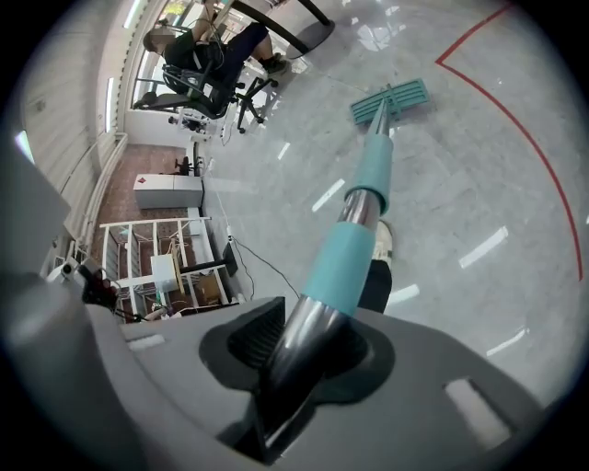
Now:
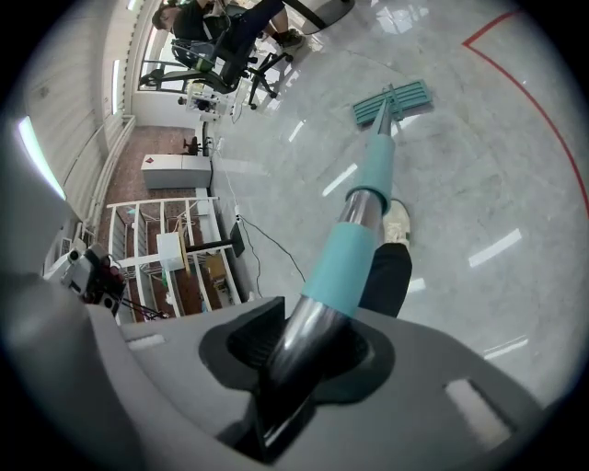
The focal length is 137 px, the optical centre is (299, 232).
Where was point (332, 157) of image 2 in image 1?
[316, 183]
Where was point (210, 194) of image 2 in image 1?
[202, 214]
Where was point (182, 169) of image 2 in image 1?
[174, 189]
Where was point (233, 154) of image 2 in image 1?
[223, 173]
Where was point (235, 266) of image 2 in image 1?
[228, 285]
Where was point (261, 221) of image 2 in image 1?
[253, 242]
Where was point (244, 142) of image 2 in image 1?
[234, 164]
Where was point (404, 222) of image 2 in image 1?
[386, 240]
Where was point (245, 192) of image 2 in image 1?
[236, 214]
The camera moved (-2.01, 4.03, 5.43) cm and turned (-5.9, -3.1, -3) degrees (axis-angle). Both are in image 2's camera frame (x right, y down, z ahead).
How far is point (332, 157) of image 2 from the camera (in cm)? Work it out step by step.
Same point in image 1: (316, 183)
Lens distortion: too large to triangulate
Depth by eye ≈ 63.1 cm
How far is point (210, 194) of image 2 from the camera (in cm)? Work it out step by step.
Same point in image 1: (202, 214)
Lens distortion: too large to triangulate
Depth by eye ≈ 277.0 cm
